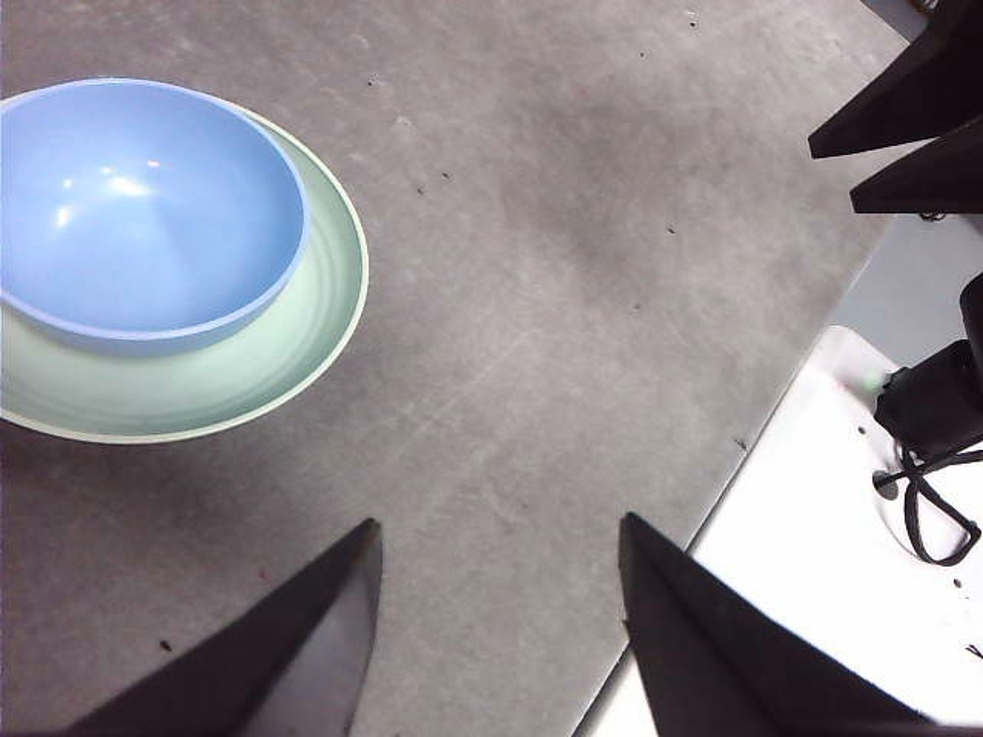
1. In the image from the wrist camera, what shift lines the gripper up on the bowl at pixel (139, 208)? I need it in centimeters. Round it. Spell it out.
Left seventeen centimetres and up three centimetres.
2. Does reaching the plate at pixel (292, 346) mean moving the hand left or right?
Left.
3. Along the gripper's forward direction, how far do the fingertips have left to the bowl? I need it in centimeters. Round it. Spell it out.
Twenty-two centimetres.
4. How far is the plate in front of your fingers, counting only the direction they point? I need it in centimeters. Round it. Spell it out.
Nineteen centimetres.
